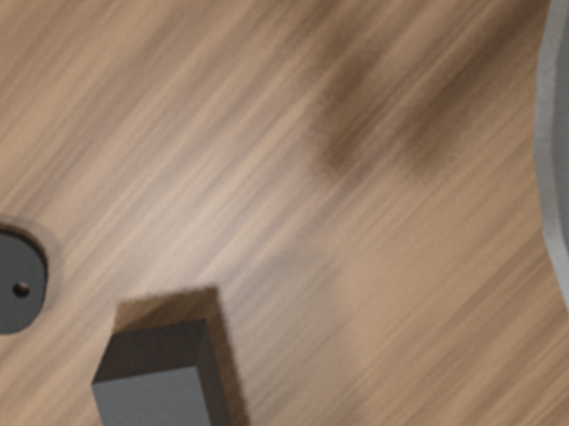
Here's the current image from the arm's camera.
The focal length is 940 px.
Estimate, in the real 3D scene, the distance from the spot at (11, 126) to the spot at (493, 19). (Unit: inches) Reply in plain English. Taking depth into account, the spot at (11, 126) and the spot at (493, 19) are 4.2 inches apart.
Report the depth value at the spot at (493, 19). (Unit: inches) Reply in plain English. The spot at (493, 19) appears at a camera distance of 7.7 inches.
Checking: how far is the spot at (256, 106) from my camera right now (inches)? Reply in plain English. The camera sees the spot at (256, 106) at a depth of 8.0 inches.
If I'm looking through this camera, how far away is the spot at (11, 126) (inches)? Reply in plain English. Along the camera's viewing axis, the spot at (11, 126) is 8.1 inches out.
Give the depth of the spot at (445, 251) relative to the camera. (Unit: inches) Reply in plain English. The estimated depth of the spot at (445, 251) from the camera is 8.4 inches.
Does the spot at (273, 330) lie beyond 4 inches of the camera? Yes.
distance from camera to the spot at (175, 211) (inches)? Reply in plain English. Judging by eye, the spot at (175, 211) is 8.3 inches from the camera.
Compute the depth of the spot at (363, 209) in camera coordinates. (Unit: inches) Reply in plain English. Measured from the camera, the spot at (363, 209) is 8.3 inches away.
